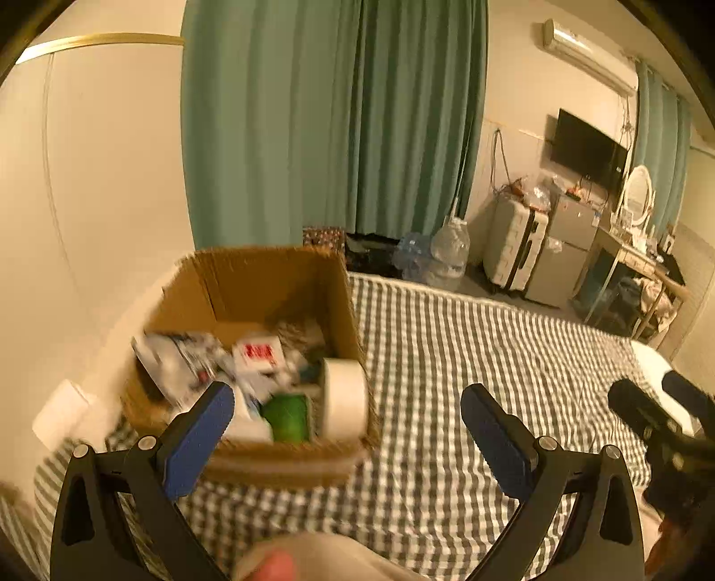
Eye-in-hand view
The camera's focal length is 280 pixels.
Question: is the small fridge seen at (563, 250) closer than 20 inches to the camera
Answer: Nope

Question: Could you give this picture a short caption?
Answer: A gripper above a bed in a lived-in room

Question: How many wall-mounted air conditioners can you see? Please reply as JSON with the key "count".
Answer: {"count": 1}

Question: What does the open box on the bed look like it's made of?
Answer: Brown cardboard

Question: Estimate depth: the surface at (347, 189).
Answer: 74.4 inches

